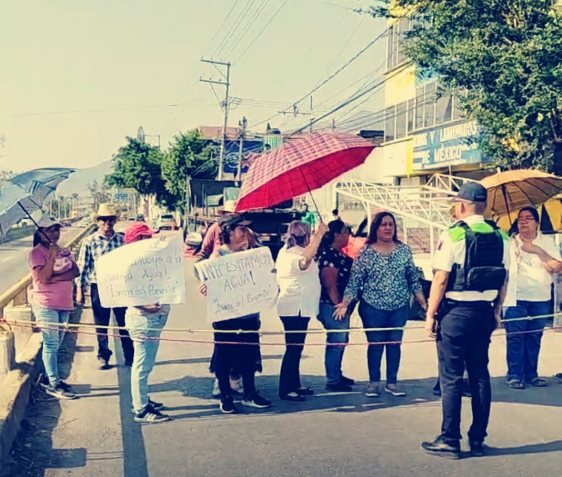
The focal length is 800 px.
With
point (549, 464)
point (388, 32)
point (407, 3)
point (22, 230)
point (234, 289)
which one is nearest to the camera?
point (549, 464)

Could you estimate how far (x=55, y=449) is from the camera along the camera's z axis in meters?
5.96

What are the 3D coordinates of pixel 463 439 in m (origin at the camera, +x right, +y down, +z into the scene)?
(1.40, 1.55, 6.18)

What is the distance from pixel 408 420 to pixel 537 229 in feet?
8.54

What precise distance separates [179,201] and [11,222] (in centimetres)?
5121

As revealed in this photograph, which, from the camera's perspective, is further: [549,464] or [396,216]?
[396,216]

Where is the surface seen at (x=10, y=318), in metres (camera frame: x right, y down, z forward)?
(-3.12, 0.92, 9.27)

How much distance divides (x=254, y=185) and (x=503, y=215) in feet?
13.3

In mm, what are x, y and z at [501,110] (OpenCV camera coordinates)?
(3352, -1949, 12234)

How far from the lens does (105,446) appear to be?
6.03 meters

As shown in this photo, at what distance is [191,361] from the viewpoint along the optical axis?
9.32 m

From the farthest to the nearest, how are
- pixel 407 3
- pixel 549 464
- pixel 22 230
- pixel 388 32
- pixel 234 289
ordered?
pixel 22 230
pixel 388 32
pixel 407 3
pixel 234 289
pixel 549 464

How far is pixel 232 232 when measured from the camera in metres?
7.11

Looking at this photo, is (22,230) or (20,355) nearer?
(20,355)

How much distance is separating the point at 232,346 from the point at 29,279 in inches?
172

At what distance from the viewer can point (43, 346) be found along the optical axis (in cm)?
784

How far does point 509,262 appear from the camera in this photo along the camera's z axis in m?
6.47

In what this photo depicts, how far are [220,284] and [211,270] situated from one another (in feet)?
0.50

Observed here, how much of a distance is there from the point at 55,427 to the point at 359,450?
247cm

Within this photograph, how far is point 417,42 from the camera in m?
13.2

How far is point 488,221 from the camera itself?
19.3 feet

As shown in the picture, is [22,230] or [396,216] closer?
[396,216]

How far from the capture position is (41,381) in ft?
25.8
